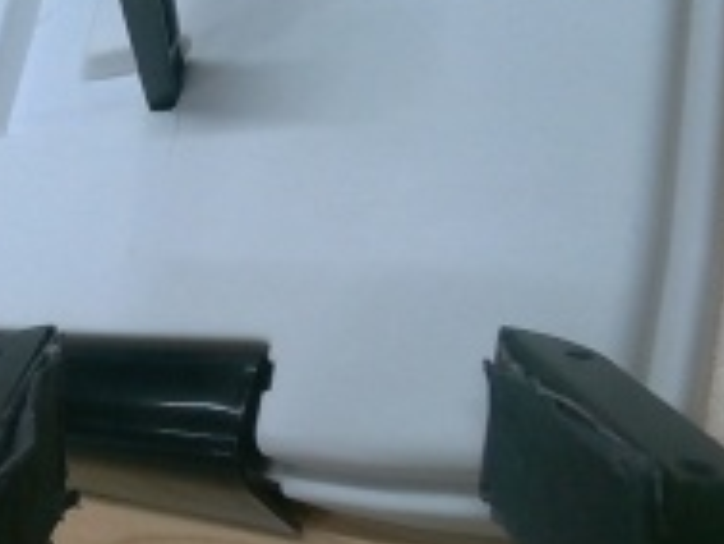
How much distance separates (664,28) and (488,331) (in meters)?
0.05

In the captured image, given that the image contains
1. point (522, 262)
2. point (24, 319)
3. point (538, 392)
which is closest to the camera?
point (538, 392)

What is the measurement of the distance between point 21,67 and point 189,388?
0.10 m

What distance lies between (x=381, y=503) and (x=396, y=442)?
0.52 inches

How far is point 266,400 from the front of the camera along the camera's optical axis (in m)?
0.13

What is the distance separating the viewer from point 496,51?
13.4cm

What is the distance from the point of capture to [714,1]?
134 mm

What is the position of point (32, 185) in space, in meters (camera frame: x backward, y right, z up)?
(-0.166, -0.068, 0.018)

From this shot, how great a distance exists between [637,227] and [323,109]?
0.175ft

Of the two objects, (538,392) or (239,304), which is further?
(239,304)

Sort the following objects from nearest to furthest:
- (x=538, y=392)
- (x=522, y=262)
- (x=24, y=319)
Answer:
1. (x=538, y=392)
2. (x=522, y=262)
3. (x=24, y=319)

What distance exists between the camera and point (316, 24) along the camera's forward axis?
5.88 inches

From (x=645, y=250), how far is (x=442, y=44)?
1.80 inches

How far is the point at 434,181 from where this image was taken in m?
0.13

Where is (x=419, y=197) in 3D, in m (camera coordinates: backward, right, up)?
(-0.130, 0.008, 0.011)

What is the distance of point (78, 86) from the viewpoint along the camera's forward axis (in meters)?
0.18

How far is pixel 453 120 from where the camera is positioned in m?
0.13

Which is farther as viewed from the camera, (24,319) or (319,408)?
(24,319)

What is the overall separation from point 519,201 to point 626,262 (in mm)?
17

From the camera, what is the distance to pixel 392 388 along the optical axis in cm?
12.1

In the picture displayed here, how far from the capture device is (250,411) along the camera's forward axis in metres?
0.13

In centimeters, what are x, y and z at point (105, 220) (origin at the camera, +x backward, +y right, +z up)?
(-15.4, -4.9, 1.0)
